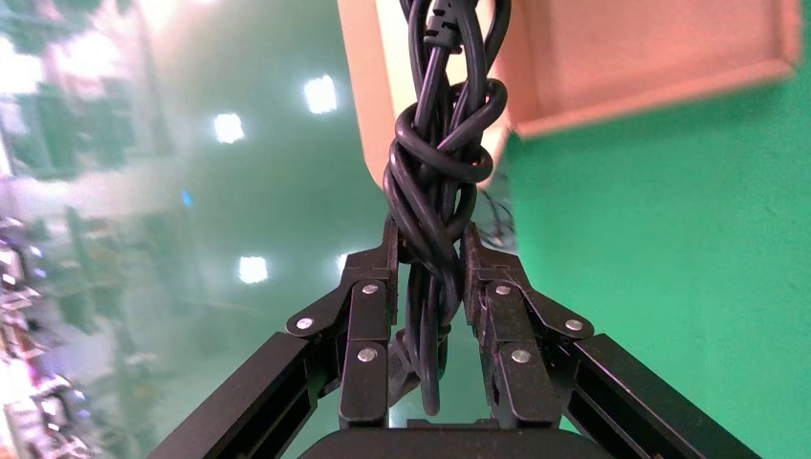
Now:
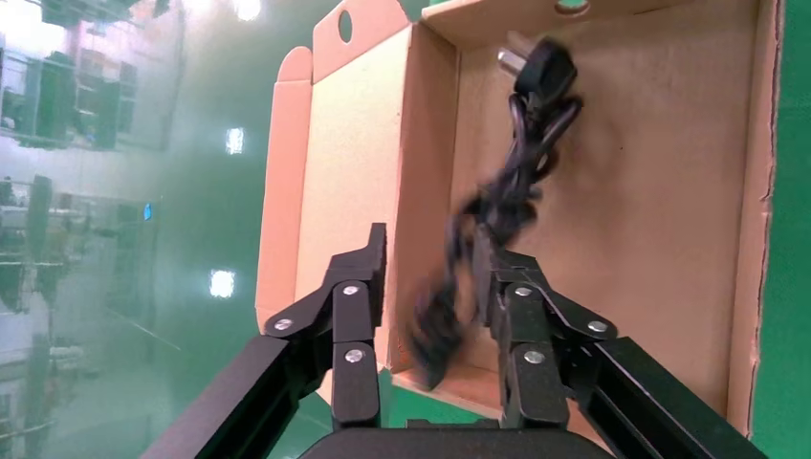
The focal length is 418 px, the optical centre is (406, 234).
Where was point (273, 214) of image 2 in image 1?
[368, 87]
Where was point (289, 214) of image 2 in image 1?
[381, 82]
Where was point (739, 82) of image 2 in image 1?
out of view
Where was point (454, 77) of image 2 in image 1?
out of view
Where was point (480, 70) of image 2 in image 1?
out of view
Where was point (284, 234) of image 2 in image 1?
[381, 100]
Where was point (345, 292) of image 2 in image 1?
on the gripper
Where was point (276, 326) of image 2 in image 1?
on the gripper
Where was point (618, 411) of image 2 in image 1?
on the gripper
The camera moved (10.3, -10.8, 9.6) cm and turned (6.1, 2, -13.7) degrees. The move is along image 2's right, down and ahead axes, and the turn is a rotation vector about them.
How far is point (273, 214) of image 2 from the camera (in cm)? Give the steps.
In image 1: (368, 87)
Lens distortion: small
With the camera's turn undone = (368, 87) rotated by (-6.1, -2, 13.7) degrees = (385, 128)
Parallax in x = 385 - 273 = 112 px
Pixels from centre = 385 - 406 = -21 px
Depth = (focal length * move right - pixels from centre * move ahead) / parallax = (418 * 10.3 - (-21) * 9.6) / 112 = (4305.4 - (-201.6)) / 112 = 4507 / 112 = 40.2 cm
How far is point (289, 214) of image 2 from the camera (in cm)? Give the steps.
In image 1: (381, 82)
Lens distortion: small
With the camera's turn undone = (381, 82) rotated by (-6.1, -2, 13.7) degrees = (398, 127)
Parallax in x = 398 - 289 = 109 px
Pixels from centre = 398 - 406 = -8 px
Depth = (focal length * move right - pixels from centre * move ahead) / parallax = (418 * 10.3 - (-8) * 9.6) / 109 = (4305.4 - (-76.8)) / 109 = 4382.2 / 109 = 40.2 cm
